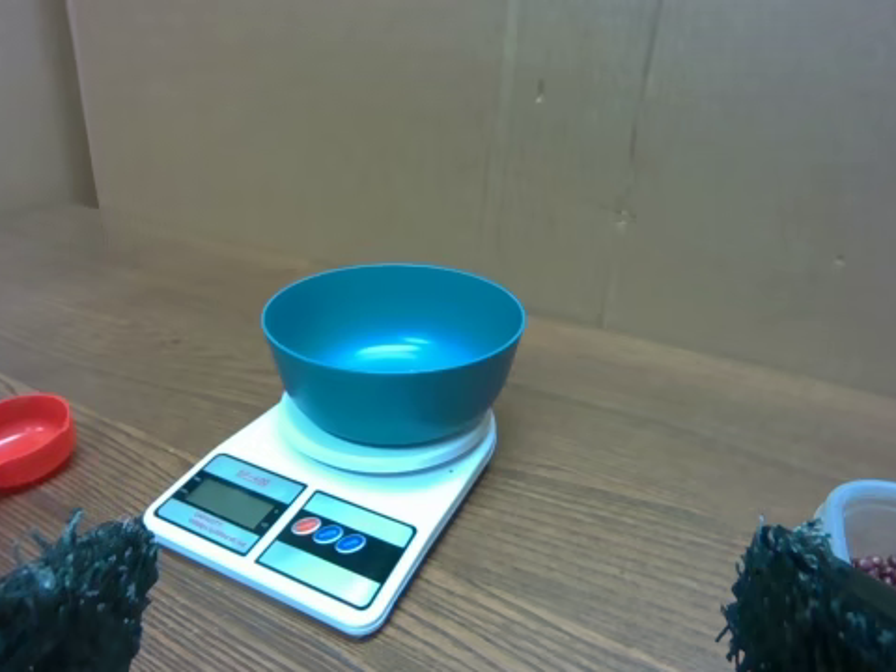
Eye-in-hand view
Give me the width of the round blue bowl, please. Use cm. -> Roughly 13.6 cm.
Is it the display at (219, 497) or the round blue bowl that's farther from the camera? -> The round blue bowl.
